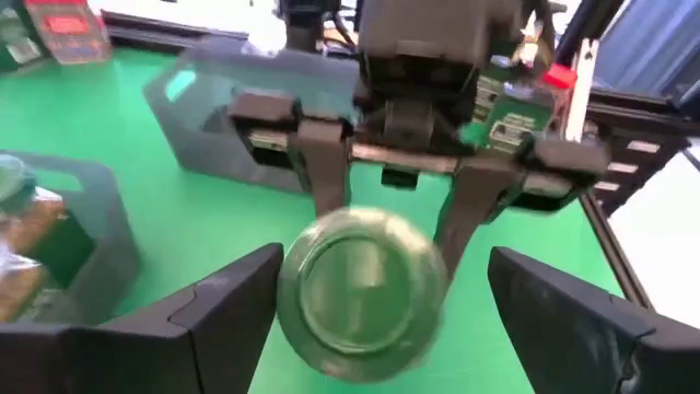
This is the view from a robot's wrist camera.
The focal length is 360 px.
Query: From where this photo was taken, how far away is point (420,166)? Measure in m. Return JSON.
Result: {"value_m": 0.179}
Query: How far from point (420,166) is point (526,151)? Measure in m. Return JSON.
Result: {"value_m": 0.049}
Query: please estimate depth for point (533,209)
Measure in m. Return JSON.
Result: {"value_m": 0.193}
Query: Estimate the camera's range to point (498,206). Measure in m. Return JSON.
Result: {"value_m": 0.165}
